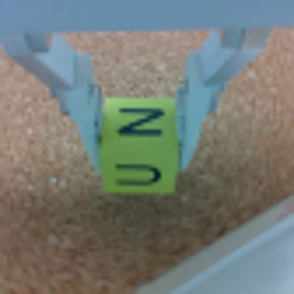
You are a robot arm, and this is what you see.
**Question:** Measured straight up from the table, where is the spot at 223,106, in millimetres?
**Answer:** About 0 millimeters.

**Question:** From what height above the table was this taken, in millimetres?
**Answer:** About 188 millimeters.

